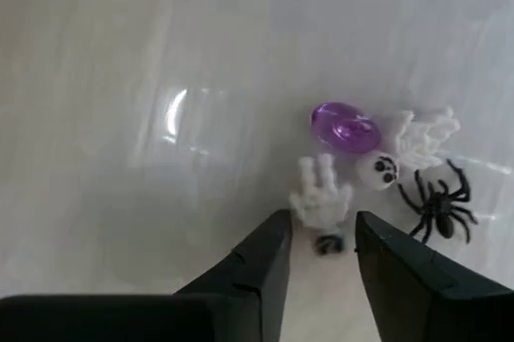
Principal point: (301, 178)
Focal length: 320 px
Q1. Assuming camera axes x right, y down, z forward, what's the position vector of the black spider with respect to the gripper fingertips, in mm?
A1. 37, -7, 0

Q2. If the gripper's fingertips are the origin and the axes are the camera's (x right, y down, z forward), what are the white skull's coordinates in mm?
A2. 15, -21, -11

